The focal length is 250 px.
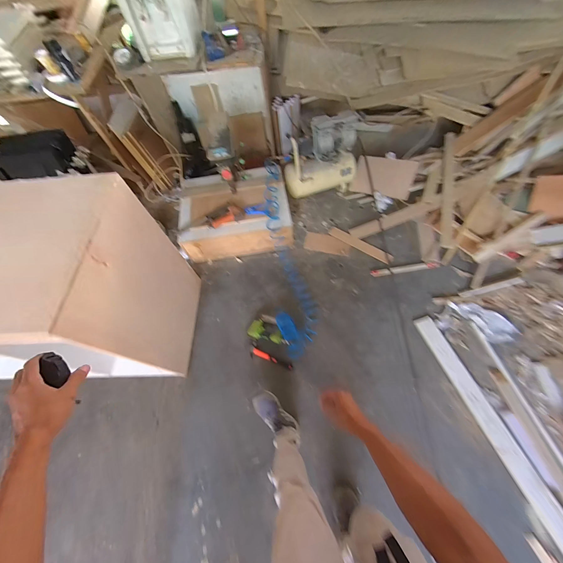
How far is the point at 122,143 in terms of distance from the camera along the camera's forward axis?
160.0 centimetres

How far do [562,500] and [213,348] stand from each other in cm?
158.1

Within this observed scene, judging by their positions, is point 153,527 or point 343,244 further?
point 343,244

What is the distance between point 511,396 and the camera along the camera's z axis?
113.5 cm

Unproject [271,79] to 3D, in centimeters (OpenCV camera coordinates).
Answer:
(-6.4, -130.6, 158.9)

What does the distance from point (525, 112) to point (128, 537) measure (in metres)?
3.10

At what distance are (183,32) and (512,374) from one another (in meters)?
2.28

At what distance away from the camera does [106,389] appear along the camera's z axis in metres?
1.27

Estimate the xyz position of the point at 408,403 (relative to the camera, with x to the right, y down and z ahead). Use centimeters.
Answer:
(61.1, 59.0, 118.8)

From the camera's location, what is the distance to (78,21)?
125.7 centimetres

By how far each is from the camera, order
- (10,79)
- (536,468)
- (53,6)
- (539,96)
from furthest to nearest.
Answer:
1. (539,96)
2. (53,6)
3. (10,79)
4. (536,468)

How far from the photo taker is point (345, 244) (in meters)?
1.62

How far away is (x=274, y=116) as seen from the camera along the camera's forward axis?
1685mm

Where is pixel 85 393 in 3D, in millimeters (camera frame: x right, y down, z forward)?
(-990, 565, 1240)

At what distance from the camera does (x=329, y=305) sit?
1.47 m

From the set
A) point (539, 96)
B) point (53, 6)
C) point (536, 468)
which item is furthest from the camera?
point (539, 96)

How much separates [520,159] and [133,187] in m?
2.56

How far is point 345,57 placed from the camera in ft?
5.05

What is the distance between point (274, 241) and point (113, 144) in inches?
48.51

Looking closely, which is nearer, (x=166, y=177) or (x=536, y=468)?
(x=536, y=468)

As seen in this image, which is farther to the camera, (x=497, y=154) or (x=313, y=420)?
(x=497, y=154)

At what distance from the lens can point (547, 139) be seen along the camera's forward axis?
4.786ft

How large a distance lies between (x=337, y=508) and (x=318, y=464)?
15.9 centimetres
